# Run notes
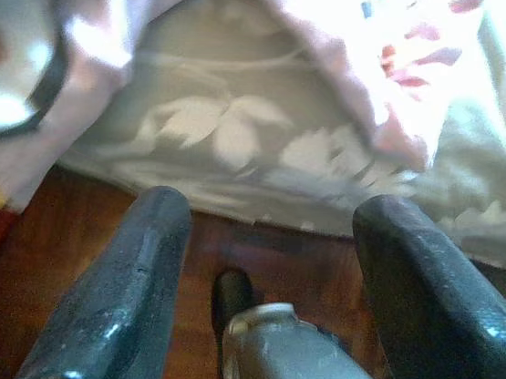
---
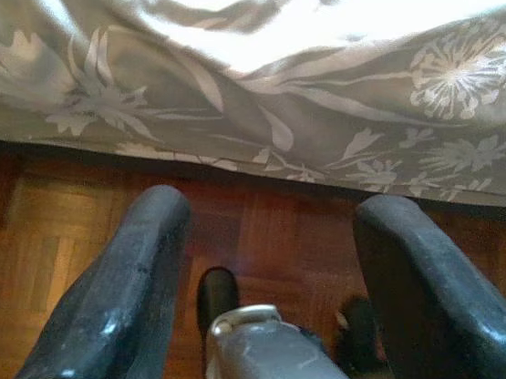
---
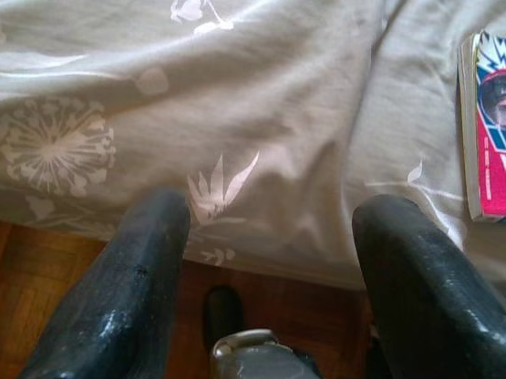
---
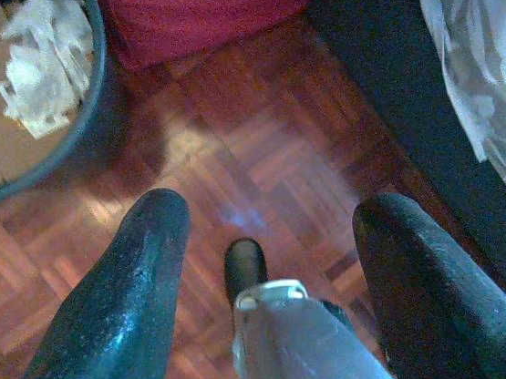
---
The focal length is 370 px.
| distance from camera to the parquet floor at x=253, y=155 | 64 centimeters |
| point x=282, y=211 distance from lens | 64 centimeters |
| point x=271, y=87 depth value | 65 centimeters |
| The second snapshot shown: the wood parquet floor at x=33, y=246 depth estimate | 62 centimeters |
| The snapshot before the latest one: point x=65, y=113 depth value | 27 centimeters |
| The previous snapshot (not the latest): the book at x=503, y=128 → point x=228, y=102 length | 21 centimeters |
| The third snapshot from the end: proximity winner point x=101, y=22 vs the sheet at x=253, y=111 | point x=101, y=22 |
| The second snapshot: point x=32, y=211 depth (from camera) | 63 centimeters |
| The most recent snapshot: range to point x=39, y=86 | 45 centimeters |
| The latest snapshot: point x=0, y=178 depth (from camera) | 45 centimeters |
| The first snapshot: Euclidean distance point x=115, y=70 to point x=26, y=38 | 5 centimeters |
